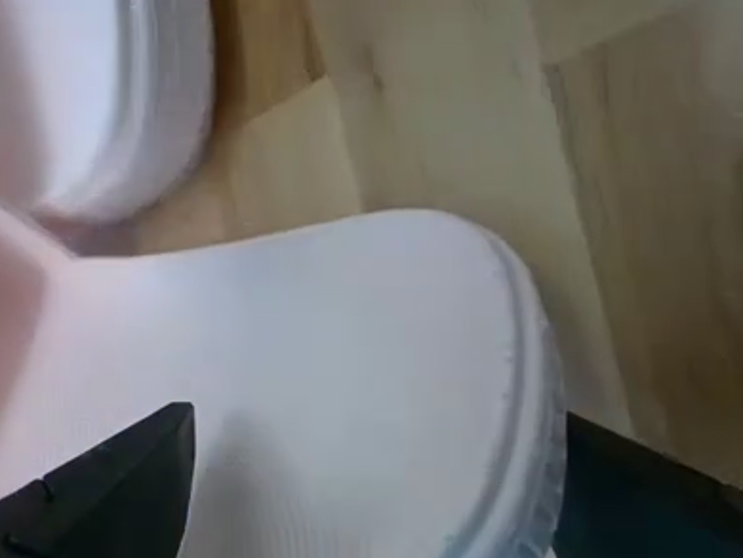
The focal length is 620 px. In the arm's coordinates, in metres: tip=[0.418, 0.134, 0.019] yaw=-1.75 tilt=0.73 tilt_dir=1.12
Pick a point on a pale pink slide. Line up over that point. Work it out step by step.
Pale pink slide: pixel (273, 400)
Going straight down, the gripper lands at: (373, 436)
Gap right in the picture ≈ -0.015 m
Gap up in the picture ≈ 0.005 m
Picture right, in the arm's axes = (cos(yaw), sin(yaw)) = (cos(-1.75), sin(-1.75)) = (-0.178, -0.984)
Picture up, in the arm's axes = (-sin(yaw), cos(yaw)) = (0.984, -0.178)
Move = gap right × picture right + gap up × picture up = -0.015 × (-0.178, -0.984) + 0.005 × (0.984, -0.178) = (0.008, 0.014) m
Goal = tip + move = (0.418, 0.134) + (0.008, 0.014) = (0.426, 0.148) m
Length of the move = √(0.008² + 0.014²) = 0.016 m
Lined up to begin with (within 0.02 m)? 0.016 < 0.02, so yes
